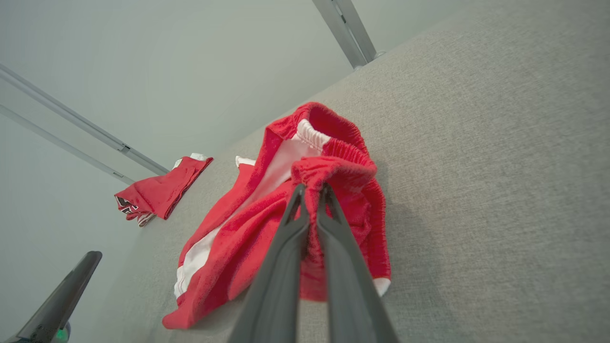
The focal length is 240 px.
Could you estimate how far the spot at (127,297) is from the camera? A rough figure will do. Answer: 0.41 m
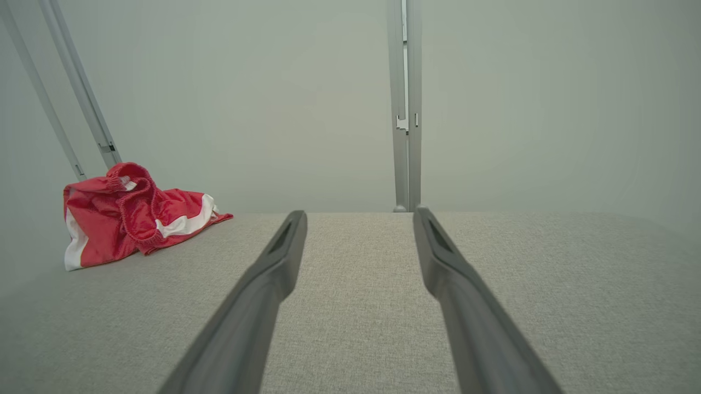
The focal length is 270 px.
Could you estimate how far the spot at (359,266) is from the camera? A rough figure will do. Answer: 0.35 m
